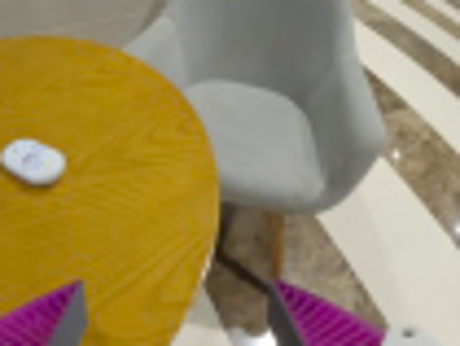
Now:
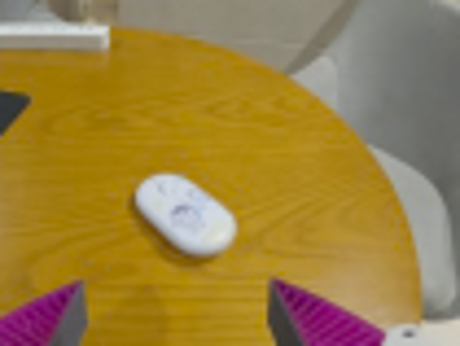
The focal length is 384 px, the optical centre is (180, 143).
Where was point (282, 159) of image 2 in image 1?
[104, 109]
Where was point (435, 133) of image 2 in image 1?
[281, 56]
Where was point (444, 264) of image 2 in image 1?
[308, 164]
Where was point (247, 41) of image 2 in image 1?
[97, 20]
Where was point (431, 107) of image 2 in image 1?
[271, 34]
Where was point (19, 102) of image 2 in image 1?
out of view
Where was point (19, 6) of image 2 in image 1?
out of view
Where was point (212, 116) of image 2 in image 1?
[51, 92]
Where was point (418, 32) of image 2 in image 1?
out of view
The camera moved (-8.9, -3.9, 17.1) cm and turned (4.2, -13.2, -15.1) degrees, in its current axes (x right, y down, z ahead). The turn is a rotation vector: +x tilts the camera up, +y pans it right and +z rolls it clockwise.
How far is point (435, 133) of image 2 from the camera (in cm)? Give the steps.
Same point in image 1: (281, 56)
Lens distortion: too large to triangulate
Estimated depth ≈ 90.6 cm
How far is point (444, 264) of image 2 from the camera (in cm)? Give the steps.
Same point in image 1: (308, 164)
Lens distortion: too large to triangulate
Estimated depth ≈ 66.9 cm
